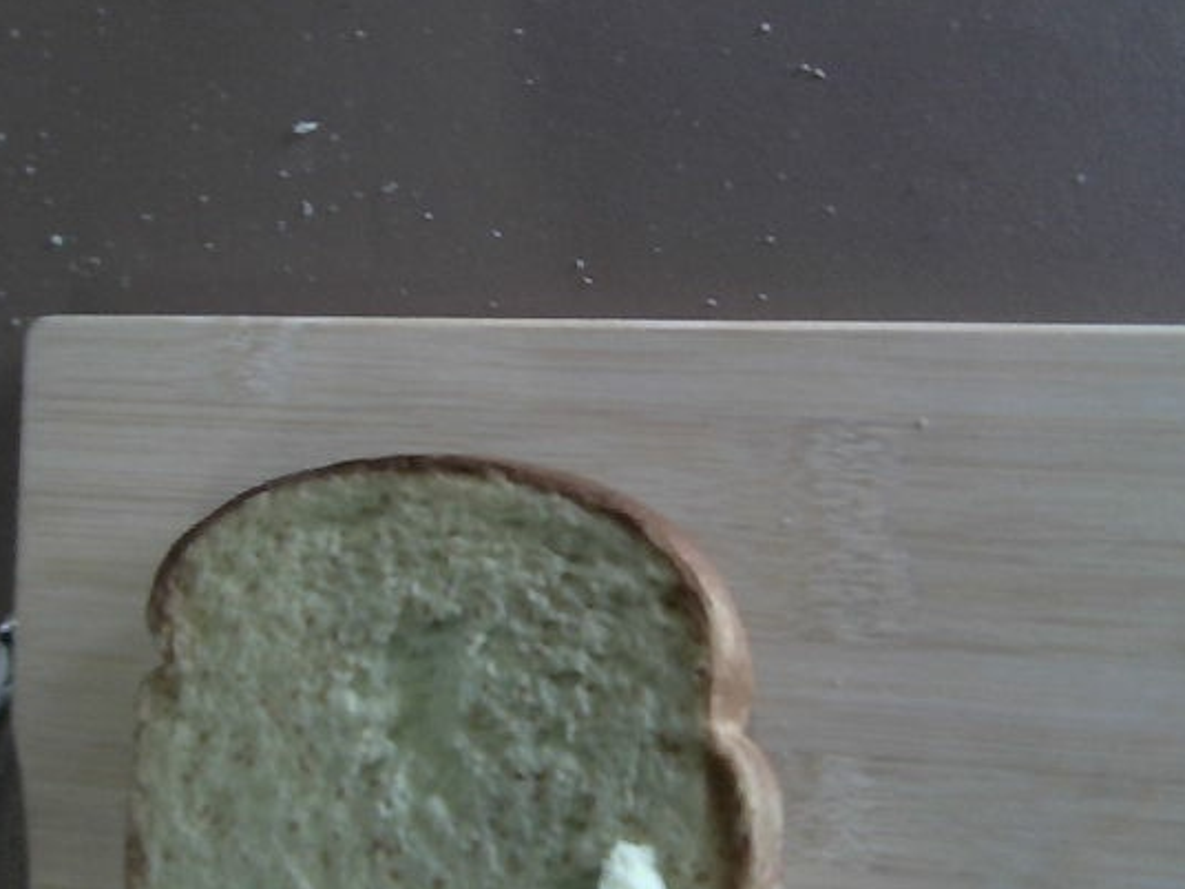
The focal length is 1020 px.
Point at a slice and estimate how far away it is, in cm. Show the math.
Location: (449, 675)
Edges: (140, 709), (746, 709)
Size in pixels = 746 - 140 = 606 px
Physical size ~ 9.9 cm
Distance = focal length * physical size / size in pixels = 1020 * 9.9 / 606 = 16.7 cm
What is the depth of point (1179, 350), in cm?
16.8
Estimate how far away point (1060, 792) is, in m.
0.166
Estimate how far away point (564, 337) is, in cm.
18.6
